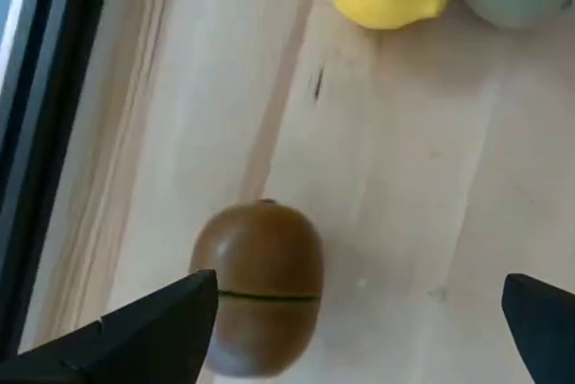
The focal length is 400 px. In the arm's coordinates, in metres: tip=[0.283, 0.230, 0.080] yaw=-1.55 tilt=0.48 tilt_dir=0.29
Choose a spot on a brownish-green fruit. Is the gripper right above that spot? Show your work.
Brownish-green fruit: at (259, 289)
Where the gripper would land: (374, 288)
Error right in the image ~ -0.036 m
Error up in the image ~ 0.001 m
Image right, in the arm's axes = (cos(yaw), sin(yaw)) = (cos(-1.55), sin(-1.55)) = (0.021, -1.000)
Image up, in the arm's axes = (-sin(yaw), cos(yaw)) = (1.000, 0.021)
Move = error right * image right + error up * image up = -0.036 * (0.021, -1.000) + 0.001 * (1.000, 0.021) = (0.000, 0.036) m
New position = tip + move = (0.283, 0.230) + (0.000, 0.036) = (0.283, 0.266) m
Distance to move = sqrt(0.000**2 + 0.036**2) = 0.036 m
Lined up (within 0.02 m)? 0.036 >= 0.02, so no
